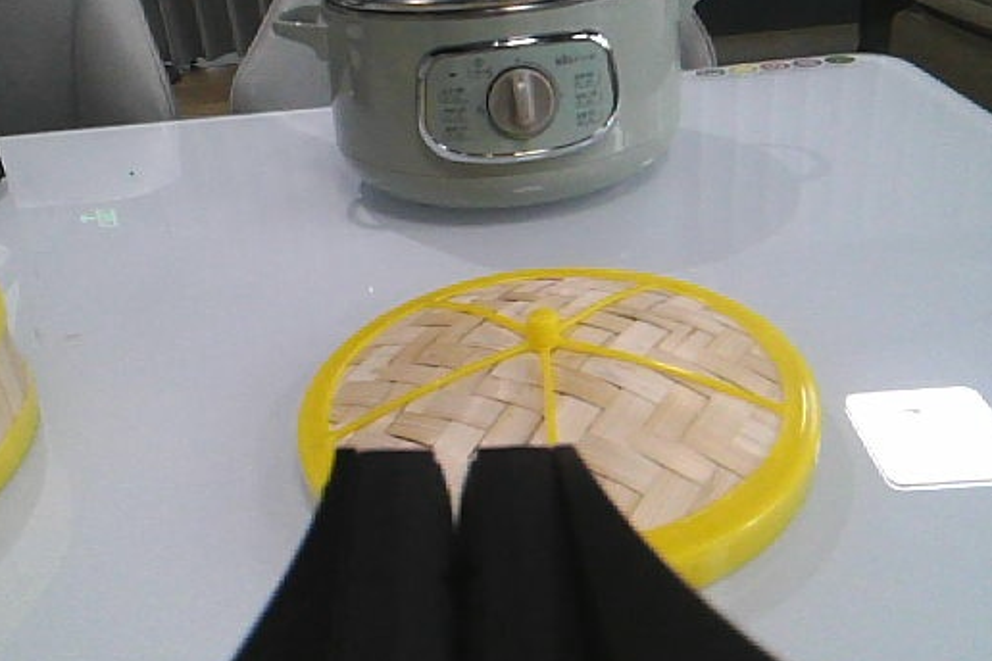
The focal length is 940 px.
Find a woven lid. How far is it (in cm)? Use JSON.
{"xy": [679, 394], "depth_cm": 37.6}
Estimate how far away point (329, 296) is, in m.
0.548
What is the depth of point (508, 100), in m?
0.552
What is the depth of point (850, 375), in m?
0.429
